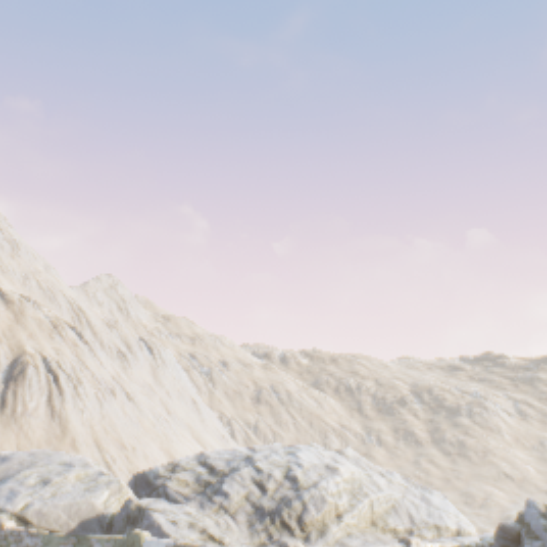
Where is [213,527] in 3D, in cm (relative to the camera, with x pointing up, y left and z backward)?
(-1044, 268, -3137)

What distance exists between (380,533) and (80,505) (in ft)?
46.6

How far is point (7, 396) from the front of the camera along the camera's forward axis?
190ft

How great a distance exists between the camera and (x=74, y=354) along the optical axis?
7213cm

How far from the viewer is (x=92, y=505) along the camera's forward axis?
106 ft

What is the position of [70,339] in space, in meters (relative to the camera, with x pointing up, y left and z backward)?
(-6.35, 22.39, -74.45)

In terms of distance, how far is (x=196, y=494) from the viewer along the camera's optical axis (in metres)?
35.1

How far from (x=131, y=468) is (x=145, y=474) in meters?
24.4

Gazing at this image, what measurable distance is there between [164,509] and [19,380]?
33525mm

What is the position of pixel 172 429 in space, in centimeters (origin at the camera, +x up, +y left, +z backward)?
(-1643, 1158, -7926)

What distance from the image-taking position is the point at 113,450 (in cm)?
6057

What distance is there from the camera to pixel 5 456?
123 feet

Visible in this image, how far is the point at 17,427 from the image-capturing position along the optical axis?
183 feet

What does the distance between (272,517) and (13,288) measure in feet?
190

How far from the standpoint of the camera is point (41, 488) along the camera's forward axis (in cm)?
3286

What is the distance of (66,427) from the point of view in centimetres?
5880
